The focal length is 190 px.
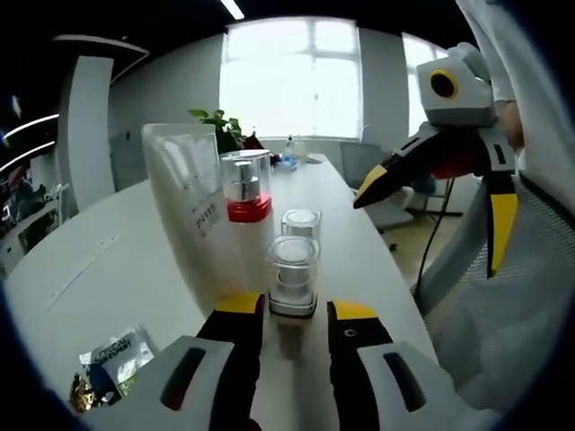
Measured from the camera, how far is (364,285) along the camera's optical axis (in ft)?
0.743

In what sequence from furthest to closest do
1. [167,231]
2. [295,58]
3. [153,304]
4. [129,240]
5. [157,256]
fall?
[295,58] > [129,240] > [157,256] > [153,304] > [167,231]

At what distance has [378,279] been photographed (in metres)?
0.235

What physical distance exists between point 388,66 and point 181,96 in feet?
9.116

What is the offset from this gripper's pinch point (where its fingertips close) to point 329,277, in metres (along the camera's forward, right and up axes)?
(0.123, 0.053, -0.033)

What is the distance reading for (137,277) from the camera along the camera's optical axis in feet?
0.701

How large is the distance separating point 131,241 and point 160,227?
8.3 centimetres

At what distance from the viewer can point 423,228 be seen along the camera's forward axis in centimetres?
194.5

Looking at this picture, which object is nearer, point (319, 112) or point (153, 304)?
point (153, 304)

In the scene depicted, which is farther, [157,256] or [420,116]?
[420,116]

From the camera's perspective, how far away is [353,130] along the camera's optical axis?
6.899 feet

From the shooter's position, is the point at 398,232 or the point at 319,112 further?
the point at 319,112

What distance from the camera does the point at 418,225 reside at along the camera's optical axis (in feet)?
6.643

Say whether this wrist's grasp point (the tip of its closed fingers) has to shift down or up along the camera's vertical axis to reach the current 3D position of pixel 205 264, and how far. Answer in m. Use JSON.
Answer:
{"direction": "up", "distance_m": 0.027}

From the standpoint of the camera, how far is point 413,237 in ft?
5.828

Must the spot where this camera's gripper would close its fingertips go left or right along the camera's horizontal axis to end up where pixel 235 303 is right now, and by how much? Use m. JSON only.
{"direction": "left", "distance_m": 0.029}

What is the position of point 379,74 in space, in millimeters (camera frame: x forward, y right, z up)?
(1719, 1098, 1767)

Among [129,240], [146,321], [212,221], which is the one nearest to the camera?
[212,221]

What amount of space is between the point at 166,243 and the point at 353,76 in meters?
2.544

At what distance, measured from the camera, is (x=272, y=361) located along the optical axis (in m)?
0.136

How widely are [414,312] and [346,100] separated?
2409 millimetres

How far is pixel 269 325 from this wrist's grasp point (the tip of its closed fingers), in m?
0.085

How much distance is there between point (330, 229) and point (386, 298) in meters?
0.192

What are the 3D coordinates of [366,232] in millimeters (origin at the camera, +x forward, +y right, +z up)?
(360, 148, -33)

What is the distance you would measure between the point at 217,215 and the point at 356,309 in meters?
0.090

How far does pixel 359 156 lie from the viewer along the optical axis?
4.750 ft

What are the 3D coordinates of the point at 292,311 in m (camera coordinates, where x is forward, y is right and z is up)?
(0.100, 0.000, -0.055)
